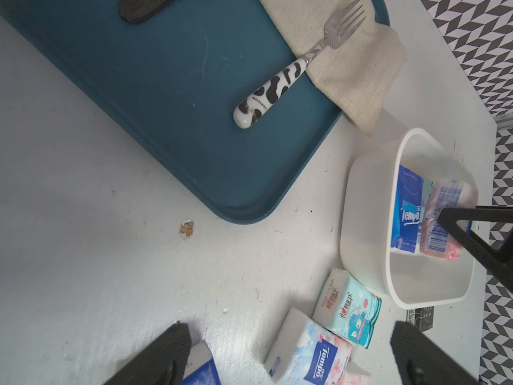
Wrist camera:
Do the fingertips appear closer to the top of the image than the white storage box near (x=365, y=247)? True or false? False.
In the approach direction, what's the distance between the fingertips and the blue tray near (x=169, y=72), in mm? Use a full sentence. The blue tray near (x=169, y=72) lies ahead of the gripper tips, along the gripper axis, by 102 millimetres.
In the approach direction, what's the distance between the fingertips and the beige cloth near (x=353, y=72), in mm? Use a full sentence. The beige cloth near (x=353, y=72) lies ahead of the gripper tips, along the gripper axis, by 192 millimetres.
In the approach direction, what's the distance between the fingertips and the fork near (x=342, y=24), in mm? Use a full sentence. The fork near (x=342, y=24) lies ahead of the gripper tips, along the gripper axis, by 207 millimetres.
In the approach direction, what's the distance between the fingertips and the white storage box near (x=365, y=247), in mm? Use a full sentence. The white storage box near (x=365, y=247) lies ahead of the gripper tips, along the gripper axis, by 106 millimetres.
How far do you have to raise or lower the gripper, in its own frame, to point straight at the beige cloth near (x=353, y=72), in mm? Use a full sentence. For the arm to point straight at the beige cloth near (x=353, y=72), its up/down shift in the tool frame is 100 millimetres up.
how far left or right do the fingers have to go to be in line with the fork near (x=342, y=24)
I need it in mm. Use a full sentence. The sideways correction needed to align the end effector with the fork near (x=342, y=24) is 66 millimetres to the right.
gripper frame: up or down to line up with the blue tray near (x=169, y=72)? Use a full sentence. In the gripper's frame, pointing straight at the blue tray near (x=169, y=72) requires the gripper to move up.
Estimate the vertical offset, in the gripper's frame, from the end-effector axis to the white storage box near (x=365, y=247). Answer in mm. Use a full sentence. The up/down offset of the white storage box near (x=365, y=247) from the tool axis, in gripper coordinates, is 42 millimetres down.
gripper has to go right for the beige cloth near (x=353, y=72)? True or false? True
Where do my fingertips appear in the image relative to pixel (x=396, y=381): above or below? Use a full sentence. The fingertips appear above pixel (x=396, y=381) in the image.
